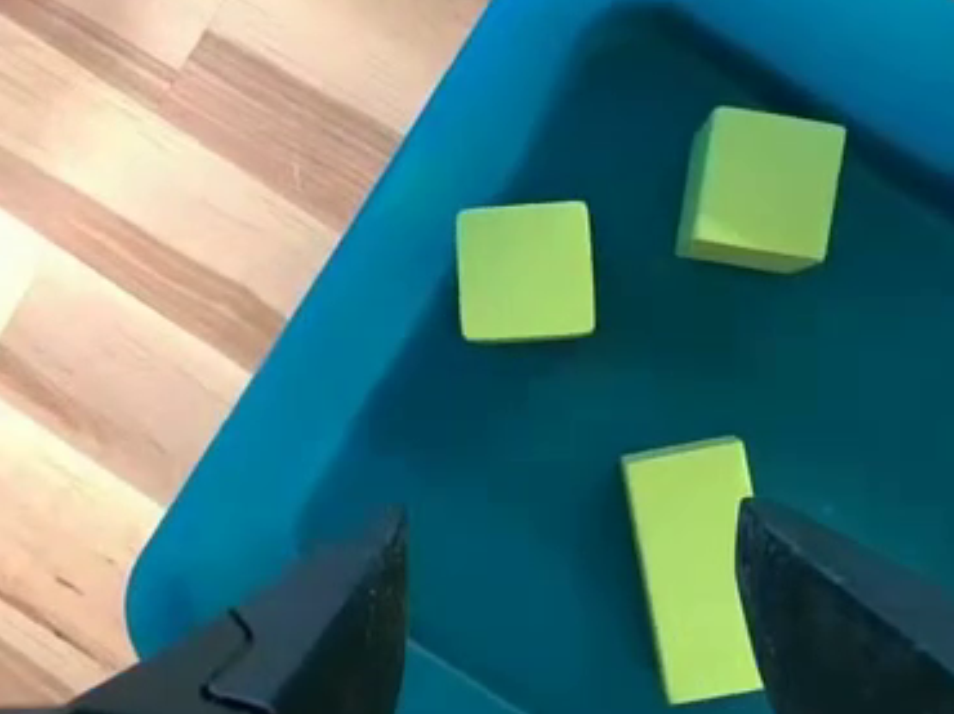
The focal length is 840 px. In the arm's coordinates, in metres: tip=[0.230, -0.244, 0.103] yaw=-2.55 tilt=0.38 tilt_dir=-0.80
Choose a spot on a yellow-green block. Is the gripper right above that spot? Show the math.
Yellow-green block: pixel (684, 480)
Going straight down, the gripper lands at: (571, 467)
Offset right in the picture: about 0.026 m
Offset up in the picture: about -0.001 m
Picture right, in the arm's axes = (cos(yaw), sin(yaw)) = (cos(-2.55), sin(-2.55)) = (-0.830, -0.558)
Picture up, in the arm's axes = (-sin(yaw), cos(yaw)) = (0.558, -0.830)
Move = offset right * picture right + offset up * picture up = 0.026 * (-0.830, -0.558) + (-0.001) * (0.558, -0.830) = (-0.022, -0.014) m
Target = tip + move = (0.230, -0.244) + (-0.022, -0.014) = (0.208, -0.258) m
Length of the move = sqrt((-0.022)^2 + (-0.014)^2) = 0.026 m
Lined up (within 0.02 m)? 0.026 >= 0.02, so no
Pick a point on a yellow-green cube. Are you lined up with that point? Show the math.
Yellow-green cube: pixel (524, 243)
Going straight down, the gripper lands at: (571, 467)
Offset right in the picture: about -0.012 m
Offset up in the picture: about 0.052 m
Picture right, in the arm's axes = (cos(yaw), sin(yaw)) = (cos(-2.55), sin(-2.55)) = (-0.830, -0.558)
Picture up, in the arm's axes = (-sin(yaw), cos(yaw)) = (0.558, -0.830)
Move = offset right * picture right + offset up * picture up = -0.012 * (-0.830, -0.558) + 0.052 * (0.558, -0.830) = (0.039, -0.036) m
Target = tip + move = (0.230, -0.244) + (0.039, -0.036) = (0.269, -0.280) m
Length of the move = sqrt(0.039^2 + (-0.036)^2) = 0.053 m
Lined up (within 0.02 m)? 0.053 >= 0.02, so no
